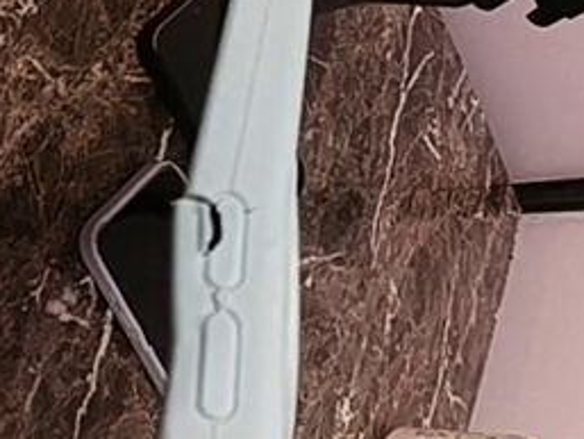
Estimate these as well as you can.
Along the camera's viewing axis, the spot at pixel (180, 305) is 7.6 cm out.
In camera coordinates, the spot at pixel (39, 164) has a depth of 33.8 cm.
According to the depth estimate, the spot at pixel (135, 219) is 37.8 cm from the camera.
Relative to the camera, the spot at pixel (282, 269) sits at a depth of 8.1 cm.
